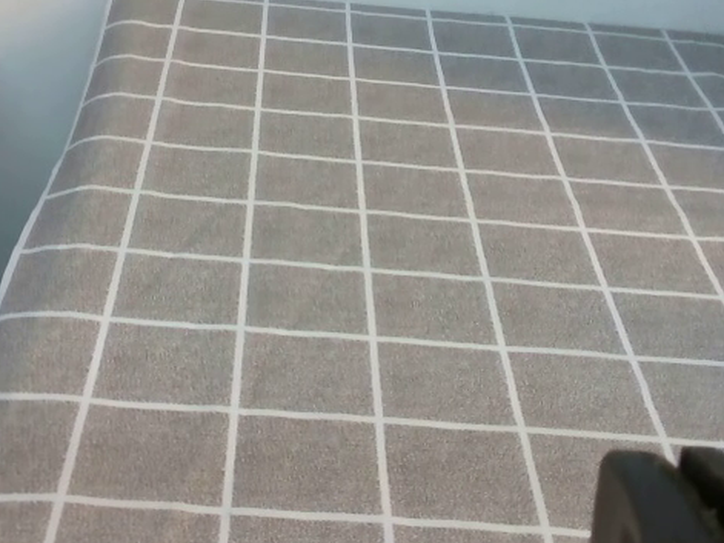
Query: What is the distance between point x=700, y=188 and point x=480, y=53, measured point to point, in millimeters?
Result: About 153 mm apart.
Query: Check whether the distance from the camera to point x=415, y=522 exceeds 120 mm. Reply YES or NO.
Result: YES
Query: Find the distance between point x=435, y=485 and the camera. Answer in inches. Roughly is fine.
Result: About 12 in.
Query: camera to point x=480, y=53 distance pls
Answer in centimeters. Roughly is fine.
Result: It's roughly 54 cm from the lens.
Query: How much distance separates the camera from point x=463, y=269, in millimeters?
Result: I'd estimate 388 mm.
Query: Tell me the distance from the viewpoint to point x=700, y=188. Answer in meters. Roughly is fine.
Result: 0.46 m, roughly.
